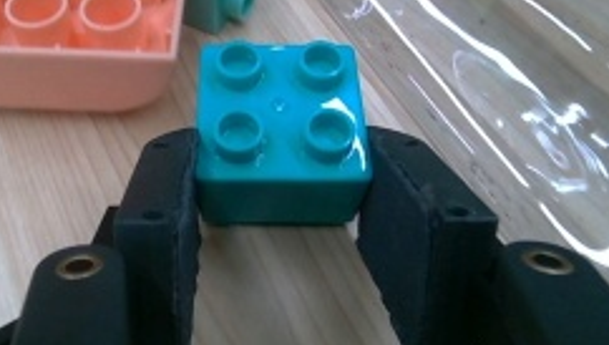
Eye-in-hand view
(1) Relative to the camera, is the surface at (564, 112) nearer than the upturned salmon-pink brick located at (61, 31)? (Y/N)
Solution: N
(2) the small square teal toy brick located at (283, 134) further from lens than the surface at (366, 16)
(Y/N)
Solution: N
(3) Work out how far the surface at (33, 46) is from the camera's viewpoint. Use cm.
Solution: ~10.8 cm
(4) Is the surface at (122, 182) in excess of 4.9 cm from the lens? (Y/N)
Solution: Y
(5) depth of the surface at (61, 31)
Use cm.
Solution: ~10.9 cm
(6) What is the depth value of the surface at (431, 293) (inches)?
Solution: ~2.9 in
